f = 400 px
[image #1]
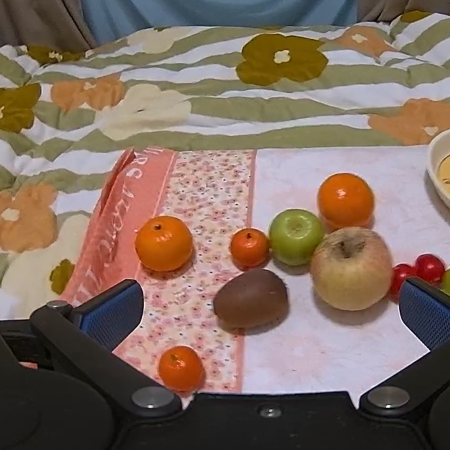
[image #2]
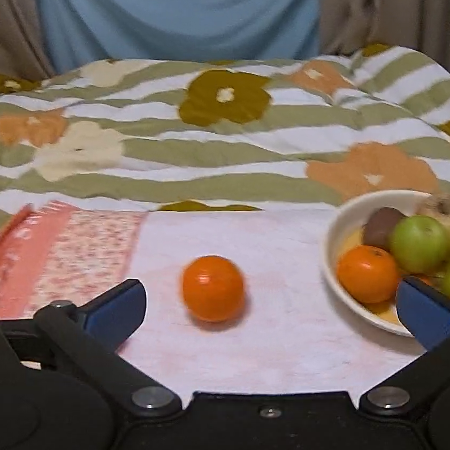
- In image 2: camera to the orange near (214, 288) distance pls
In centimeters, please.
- 34.3 cm.
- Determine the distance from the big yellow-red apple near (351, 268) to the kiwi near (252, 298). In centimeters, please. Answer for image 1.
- 8.7 cm.
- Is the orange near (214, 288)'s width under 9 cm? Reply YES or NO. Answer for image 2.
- YES.
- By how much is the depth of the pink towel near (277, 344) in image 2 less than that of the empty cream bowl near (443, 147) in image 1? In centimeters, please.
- 14.7 cm.
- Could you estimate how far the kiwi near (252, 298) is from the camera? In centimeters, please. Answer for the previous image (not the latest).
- 33.0 cm.
